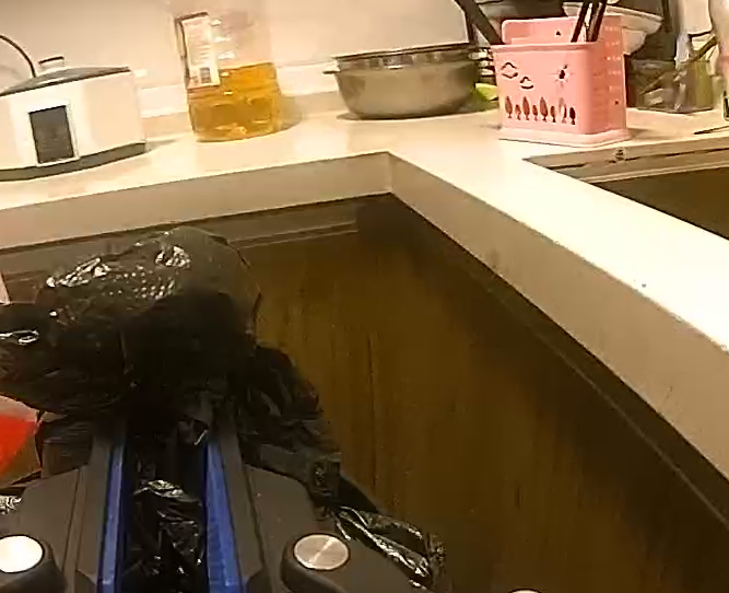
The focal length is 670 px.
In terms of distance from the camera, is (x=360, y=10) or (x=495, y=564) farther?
(x=360, y=10)

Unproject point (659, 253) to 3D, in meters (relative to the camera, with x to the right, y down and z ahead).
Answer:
(0.161, -0.020, 0.339)

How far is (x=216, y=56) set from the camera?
3.262ft

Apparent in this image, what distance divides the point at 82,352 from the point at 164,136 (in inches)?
44.66

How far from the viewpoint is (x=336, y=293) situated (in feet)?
2.664

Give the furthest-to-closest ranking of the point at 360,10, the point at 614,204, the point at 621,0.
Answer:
the point at 360,10
the point at 621,0
the point at 614,204

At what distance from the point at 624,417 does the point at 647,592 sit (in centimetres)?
10.1

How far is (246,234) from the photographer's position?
0.766m

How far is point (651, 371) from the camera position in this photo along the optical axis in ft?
0.933

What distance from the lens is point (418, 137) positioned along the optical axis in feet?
2.747

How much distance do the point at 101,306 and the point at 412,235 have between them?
0.710 metres

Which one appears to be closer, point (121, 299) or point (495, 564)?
point (121, 299)

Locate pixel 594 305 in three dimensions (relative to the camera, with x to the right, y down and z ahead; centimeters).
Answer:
(12.0, 0.6, 33.5)

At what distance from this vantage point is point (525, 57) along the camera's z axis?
0.716 m

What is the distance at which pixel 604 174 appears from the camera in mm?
661

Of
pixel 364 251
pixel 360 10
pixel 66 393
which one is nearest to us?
pixel 66 393

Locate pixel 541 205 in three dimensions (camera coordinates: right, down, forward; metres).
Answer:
(0.125, -0.060, 0.458)

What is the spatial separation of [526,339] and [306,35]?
926 mm

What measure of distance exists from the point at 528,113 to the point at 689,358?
534 millimetres

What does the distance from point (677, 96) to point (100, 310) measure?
102.8cm

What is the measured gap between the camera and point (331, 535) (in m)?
0.084

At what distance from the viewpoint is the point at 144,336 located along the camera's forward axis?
0.103m

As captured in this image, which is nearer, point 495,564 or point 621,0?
point 495,564
